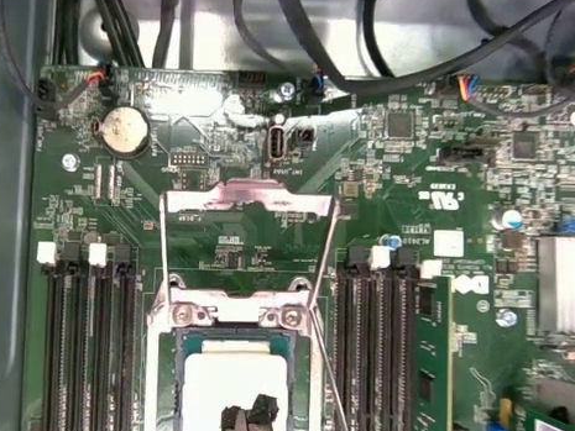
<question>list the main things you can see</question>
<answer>green motherboard, cpu, socket frame, memory slots, RAM module, coin battery, cables</answer>
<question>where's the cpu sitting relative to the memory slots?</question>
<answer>It's in its socket between the two banks of memory slots.</answer>
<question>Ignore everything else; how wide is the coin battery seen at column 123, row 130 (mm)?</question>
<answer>Roughly 22 mm</answer>
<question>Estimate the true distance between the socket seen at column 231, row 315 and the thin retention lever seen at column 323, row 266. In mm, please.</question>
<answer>Roughly 45 mm</answer>
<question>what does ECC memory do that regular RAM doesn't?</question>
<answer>detects and corrects bit errors</answer>
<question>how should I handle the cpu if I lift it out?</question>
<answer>Hold it by its edges and lift straight up, without touching the contacts underneath.</answer>
